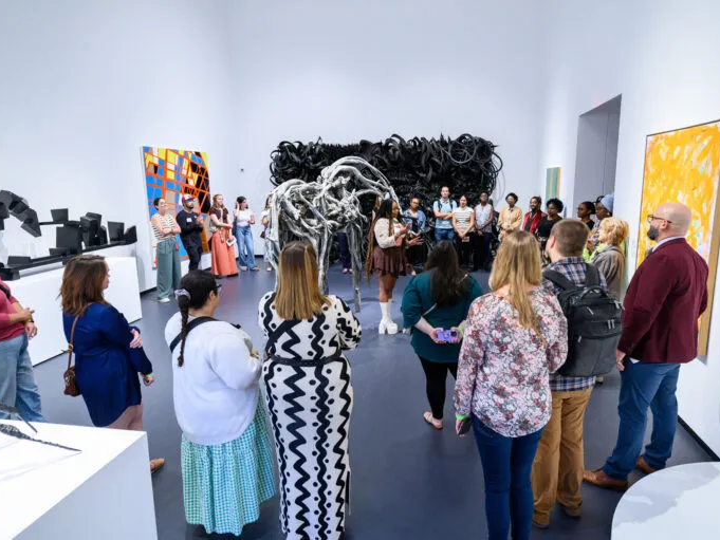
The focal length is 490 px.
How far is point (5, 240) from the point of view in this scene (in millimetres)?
5510

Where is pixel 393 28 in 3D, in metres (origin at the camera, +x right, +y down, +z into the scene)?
(0.75, -5.34, 10.75)

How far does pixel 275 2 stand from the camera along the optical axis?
1096cm

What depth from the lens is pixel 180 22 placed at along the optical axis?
29.6 feet

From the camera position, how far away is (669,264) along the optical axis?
2.52m

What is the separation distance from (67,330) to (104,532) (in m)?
1.49

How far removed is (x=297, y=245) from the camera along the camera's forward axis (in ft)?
6.92

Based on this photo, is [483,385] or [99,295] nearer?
[483,385]

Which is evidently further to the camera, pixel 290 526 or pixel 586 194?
pixel 586 194

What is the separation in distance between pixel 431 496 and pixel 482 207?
23.5 ft

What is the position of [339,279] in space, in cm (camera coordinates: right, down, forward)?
(-37, 18, 904)

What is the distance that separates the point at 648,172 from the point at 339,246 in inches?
264

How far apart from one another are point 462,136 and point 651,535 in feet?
29.8

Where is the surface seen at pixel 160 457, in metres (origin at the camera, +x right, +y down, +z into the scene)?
(-1.34, 1.26, 3.29)

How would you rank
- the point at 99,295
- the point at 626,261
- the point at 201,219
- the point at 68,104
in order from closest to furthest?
the point at 99,295, the point at 626,261, the point at 68,104, the point at 201,219

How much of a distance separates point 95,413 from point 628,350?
2.97m

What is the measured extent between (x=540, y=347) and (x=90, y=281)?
7.35 ft

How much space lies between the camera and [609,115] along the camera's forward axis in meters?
6.53

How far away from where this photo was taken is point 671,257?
8.28 feet

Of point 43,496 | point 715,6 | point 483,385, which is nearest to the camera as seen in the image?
point 43,496

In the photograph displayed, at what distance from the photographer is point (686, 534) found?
2.30m

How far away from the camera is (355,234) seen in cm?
604

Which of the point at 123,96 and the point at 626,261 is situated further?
the point at 123,96
